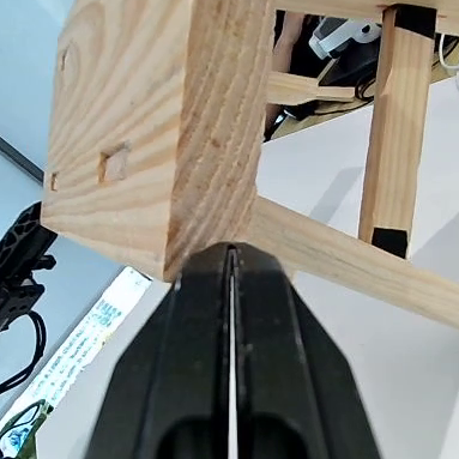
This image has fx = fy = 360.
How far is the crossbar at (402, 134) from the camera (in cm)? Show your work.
Actual span ≈ 2.4 cm
Edge pixels: (371, 131), (423, 137)
Span in the image = √((423 - 371)² + (137 - 131)²) = 52 px
Depth = focal length · actual span / span in the image = 360 · 2.4 / 52 = 16.6 cm
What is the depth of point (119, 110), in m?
0.137
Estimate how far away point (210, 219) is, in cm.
10.2
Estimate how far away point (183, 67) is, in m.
0.098
